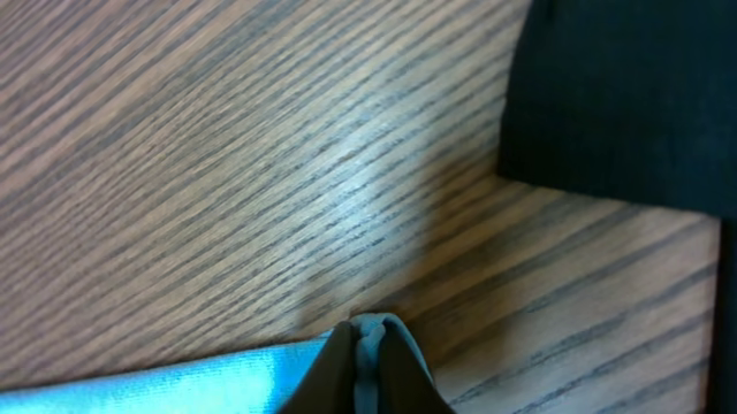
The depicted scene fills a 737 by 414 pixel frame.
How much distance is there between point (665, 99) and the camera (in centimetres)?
8.0

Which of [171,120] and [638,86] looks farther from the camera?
[171,120]

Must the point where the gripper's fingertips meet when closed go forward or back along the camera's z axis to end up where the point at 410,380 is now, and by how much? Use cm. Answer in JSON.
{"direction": "back", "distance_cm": 3.2}

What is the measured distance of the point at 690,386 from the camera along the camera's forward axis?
8.8cm

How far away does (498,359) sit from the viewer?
95mm

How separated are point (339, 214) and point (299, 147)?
2.1 centimetres

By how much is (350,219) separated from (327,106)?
0.031 meters

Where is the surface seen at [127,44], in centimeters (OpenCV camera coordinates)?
(-7.1, -4.8, 11.0)

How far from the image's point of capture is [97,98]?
11.3 centimetres

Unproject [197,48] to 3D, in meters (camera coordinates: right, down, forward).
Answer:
(-0.048, -0.045, 0.106)

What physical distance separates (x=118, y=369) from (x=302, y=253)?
7.3cm

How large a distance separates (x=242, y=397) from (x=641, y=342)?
106mm

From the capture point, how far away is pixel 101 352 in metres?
0.117

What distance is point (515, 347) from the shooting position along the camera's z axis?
3.72 inches

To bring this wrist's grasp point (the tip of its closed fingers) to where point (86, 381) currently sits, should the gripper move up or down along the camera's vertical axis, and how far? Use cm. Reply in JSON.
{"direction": "down", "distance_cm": 2.1}

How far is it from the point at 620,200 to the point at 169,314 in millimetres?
127

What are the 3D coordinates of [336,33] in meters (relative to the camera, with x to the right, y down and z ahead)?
(-0.008, -0.046, 0.099)

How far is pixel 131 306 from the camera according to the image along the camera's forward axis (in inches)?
4.50

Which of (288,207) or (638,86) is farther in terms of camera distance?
(288,207)

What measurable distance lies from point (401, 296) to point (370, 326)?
0.44 inches

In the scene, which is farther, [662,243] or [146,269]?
[146,269]

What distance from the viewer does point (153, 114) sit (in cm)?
10.9

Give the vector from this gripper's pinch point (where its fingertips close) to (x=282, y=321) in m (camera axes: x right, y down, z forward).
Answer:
(-0.023, -0.002, 0.011)

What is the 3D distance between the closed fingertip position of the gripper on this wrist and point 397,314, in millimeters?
12

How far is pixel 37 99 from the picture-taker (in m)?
0.116
